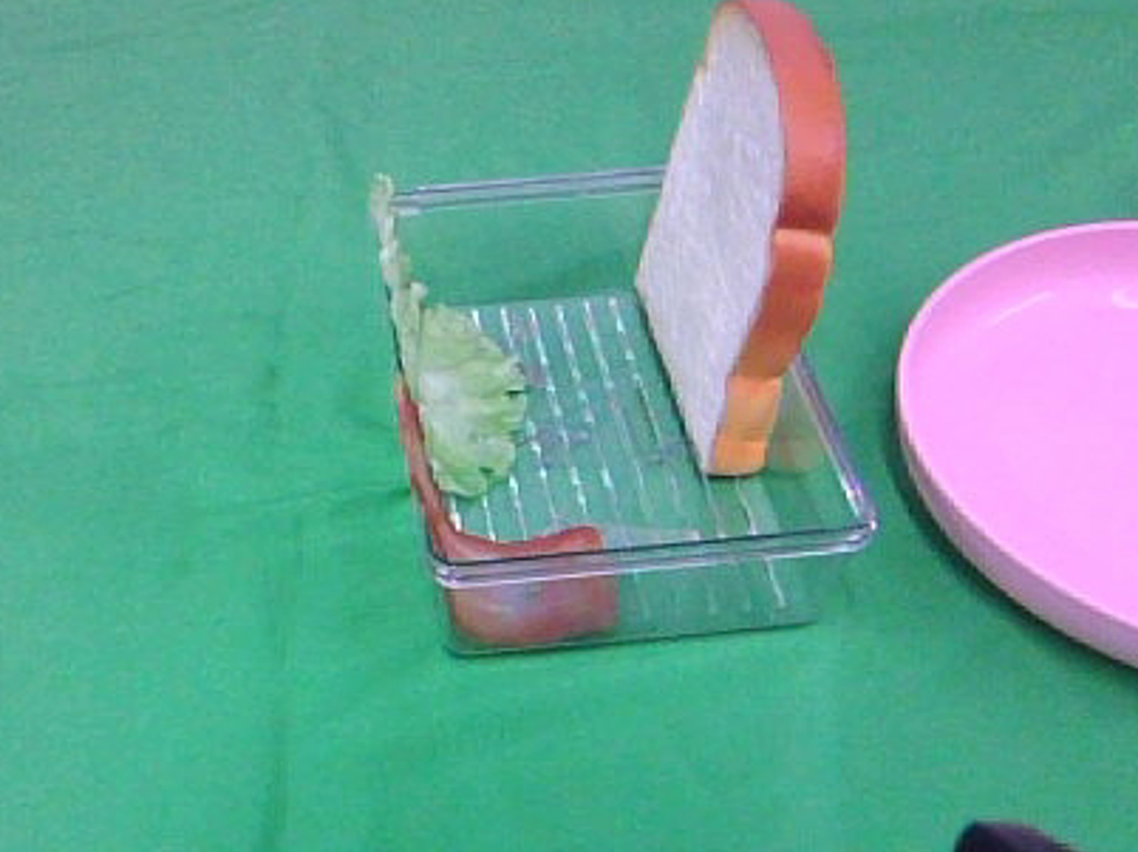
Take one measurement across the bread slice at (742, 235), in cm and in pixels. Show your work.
Actual span ≈ 13.8 cm
Edges: (688, 430), (805, 16)
Span in the image = sqrt((805 - 688)^2 + (430 - 16)^2) = 430 px
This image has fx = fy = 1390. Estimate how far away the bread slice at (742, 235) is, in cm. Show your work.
Depth = focal length * actual span / span in the image = 1390 * 13.8 / 430 = 44.6 cm
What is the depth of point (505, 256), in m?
0.54
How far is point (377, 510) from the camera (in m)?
0.48
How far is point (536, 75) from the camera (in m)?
0.67
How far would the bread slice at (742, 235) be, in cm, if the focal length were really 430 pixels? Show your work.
Depth = focal length * actual span / span in the image = 430 * 13.8 / 430 = 13.8 cm
